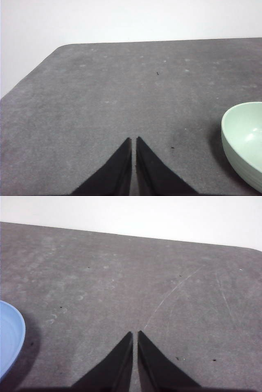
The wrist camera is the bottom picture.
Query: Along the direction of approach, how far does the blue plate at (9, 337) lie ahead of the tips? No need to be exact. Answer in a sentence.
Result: For the fingertips to be even with the blue plate at (9, 337), the arm must advance 11 cm.
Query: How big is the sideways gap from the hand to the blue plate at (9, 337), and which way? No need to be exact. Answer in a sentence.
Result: Compared with the fingertips, the blue plate at (9, 337) sits off to the side by 17 cm to the left.
